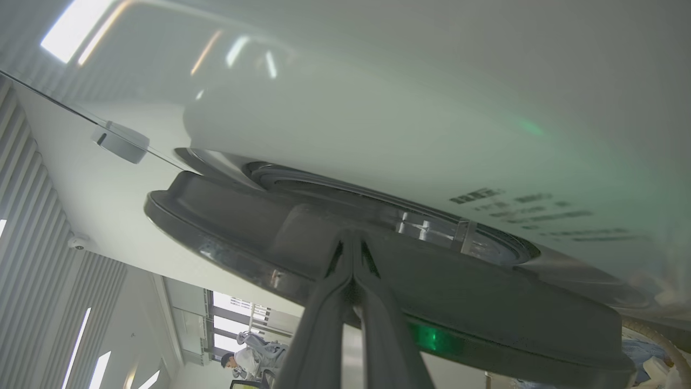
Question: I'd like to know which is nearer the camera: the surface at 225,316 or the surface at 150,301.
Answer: surface at 150,301

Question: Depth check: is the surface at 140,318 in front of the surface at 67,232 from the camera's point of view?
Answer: no

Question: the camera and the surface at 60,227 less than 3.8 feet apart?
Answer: no

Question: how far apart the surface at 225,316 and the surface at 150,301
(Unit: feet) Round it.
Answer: 3

